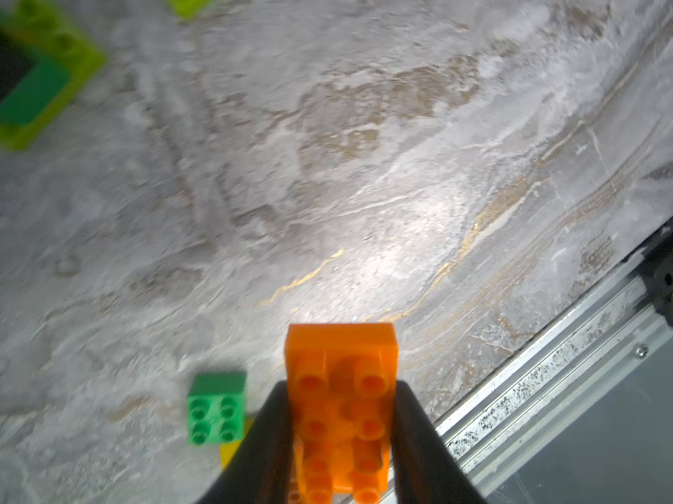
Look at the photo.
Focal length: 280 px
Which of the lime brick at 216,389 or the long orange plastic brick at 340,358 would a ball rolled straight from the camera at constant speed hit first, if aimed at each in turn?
the long orange plastic brick

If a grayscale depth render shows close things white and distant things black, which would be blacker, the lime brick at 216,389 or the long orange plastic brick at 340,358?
the lime brick

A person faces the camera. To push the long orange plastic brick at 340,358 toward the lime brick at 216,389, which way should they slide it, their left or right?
right

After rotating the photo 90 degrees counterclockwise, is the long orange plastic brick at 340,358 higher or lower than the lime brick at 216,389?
higher

